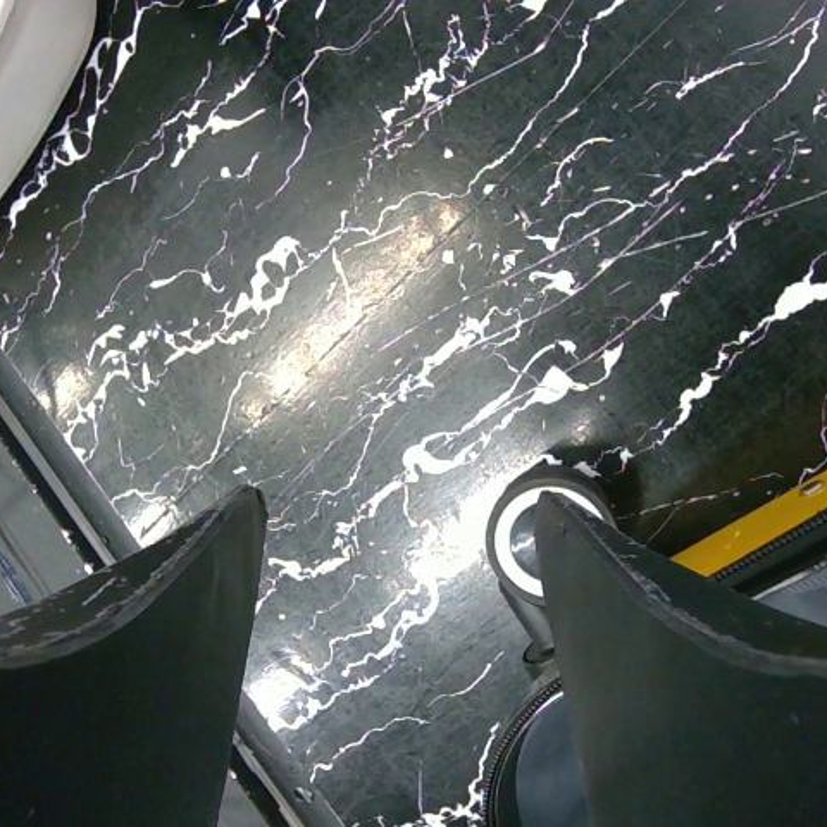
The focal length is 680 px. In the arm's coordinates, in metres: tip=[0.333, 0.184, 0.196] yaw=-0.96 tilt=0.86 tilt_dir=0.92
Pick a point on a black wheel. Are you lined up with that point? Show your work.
Black wheel: pixel (510, 541)
Spot straight below the gripper: (533, 437)
Offset right in the image ≈ -0.002 m
Offset up in the image ≈ -0.039 m
Image right, in the arm's axes = (cos(yaw), sin(yaw)) = (cos(-0.96), sin(-0.96)) = (0.574, -0.819)
Image up, in the arm's axes = (-sin(yaw), cos(yaw)) = (0.819, 0.574)
Move = offset right * image right + offset up * image up = -0.002 * (0.574, -0.819) + (-0.039) * (0.819, 0.574) = (-0.033, -0.021) m
Target = tip + move = (0.333, 0.184) + (-0.033, -0.021) = (0.300, 0.163) m
Distance to move = sqrt((-0.033)^2 + (-0.021)^2) = 0.039 m
Lined up (within 0.02 m)? 0.039 >= 0.02, so no
